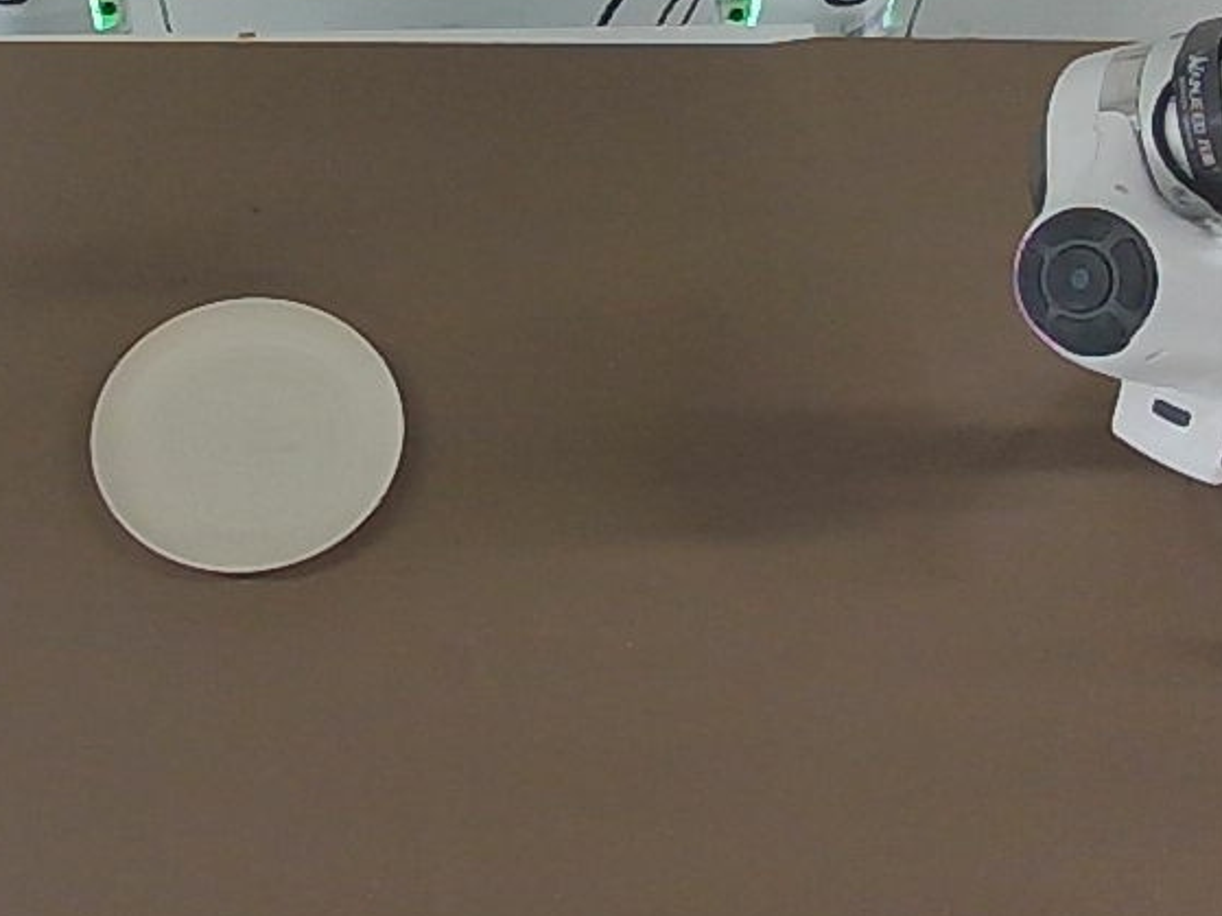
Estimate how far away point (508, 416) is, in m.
1.019
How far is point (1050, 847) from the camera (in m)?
0.839
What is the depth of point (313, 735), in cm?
87.5
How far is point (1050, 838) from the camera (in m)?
0.841
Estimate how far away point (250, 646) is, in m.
0.909
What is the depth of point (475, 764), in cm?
86.6
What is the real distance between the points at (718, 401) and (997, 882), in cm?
36.9
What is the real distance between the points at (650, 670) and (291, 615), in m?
0.246
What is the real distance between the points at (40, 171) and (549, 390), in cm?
47.6
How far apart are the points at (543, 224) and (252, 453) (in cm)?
32.1
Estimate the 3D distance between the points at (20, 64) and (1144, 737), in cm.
103.7
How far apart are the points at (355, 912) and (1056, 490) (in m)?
0.583
